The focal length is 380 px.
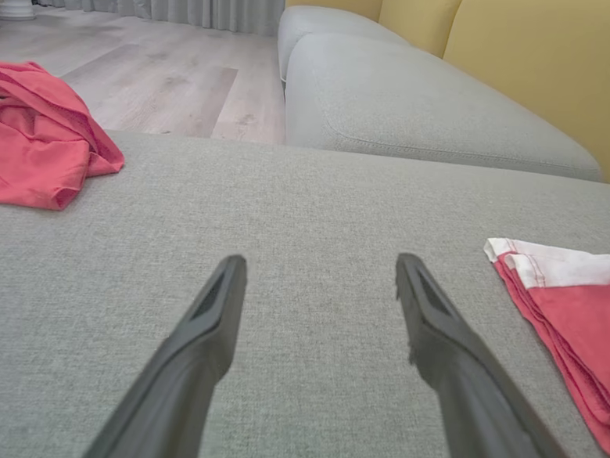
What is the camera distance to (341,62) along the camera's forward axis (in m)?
0.952

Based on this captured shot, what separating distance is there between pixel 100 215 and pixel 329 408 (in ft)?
0.659

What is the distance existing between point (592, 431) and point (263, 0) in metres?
3.740

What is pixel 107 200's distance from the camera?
0.285m

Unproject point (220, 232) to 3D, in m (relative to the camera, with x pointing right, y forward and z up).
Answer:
(-0.058, 0.265, -0.002)

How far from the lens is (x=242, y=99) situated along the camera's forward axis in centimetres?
175.9

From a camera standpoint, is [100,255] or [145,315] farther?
[100,255]

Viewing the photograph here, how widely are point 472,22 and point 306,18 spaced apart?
31.72 inches

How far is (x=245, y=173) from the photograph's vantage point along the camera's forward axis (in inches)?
13.68

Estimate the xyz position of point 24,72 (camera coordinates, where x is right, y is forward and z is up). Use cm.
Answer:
(-23.5, 32.2, 13.2)

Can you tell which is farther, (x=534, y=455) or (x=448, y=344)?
(x=448, y=344)

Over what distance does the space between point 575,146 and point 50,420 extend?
869 millimetres

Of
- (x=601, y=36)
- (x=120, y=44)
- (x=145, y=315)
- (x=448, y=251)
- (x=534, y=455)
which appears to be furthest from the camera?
(x=120, y=44)

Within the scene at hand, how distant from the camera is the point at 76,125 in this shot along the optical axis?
1.050 feet

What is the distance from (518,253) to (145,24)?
3542 millimetres

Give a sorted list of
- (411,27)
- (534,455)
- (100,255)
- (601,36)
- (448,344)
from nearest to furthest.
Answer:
1. (534,455)
2. (448,344)
3. (100,255)
4. (601,36)
5. (411,27)

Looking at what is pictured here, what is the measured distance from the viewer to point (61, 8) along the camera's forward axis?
3.157 meters

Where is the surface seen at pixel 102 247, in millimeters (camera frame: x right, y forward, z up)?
(-125, 239, -11)

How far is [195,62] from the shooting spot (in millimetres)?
2231

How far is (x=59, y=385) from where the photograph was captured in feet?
0.548

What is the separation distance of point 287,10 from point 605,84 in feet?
6.637

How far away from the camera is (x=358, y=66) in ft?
2.990

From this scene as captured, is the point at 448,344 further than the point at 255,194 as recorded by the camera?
No
